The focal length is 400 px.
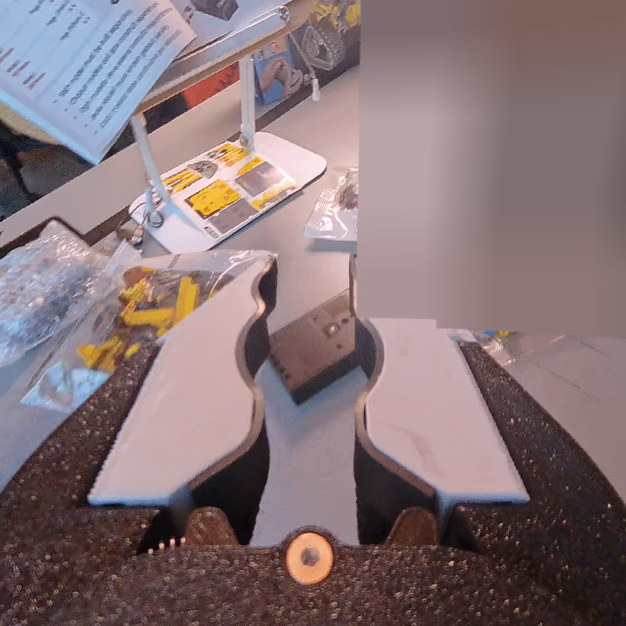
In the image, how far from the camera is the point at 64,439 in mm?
73

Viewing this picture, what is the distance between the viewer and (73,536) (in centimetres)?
5.9

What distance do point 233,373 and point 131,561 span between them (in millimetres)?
40

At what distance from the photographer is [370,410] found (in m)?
0.078

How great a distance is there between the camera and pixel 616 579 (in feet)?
0.177

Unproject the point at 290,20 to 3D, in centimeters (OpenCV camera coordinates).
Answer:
(-2.4, -30.8, 41.5)

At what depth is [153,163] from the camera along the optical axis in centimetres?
43.3

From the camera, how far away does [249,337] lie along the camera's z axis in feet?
0.324

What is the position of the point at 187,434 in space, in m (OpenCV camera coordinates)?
(-0.023, 0.022, 0.074)

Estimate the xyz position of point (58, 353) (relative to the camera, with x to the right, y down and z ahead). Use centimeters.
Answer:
(-20.8, 3.2, 33.2)

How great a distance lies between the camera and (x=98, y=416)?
0.255 feet

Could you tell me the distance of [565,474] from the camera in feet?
0.220

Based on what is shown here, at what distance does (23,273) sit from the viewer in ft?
1.326
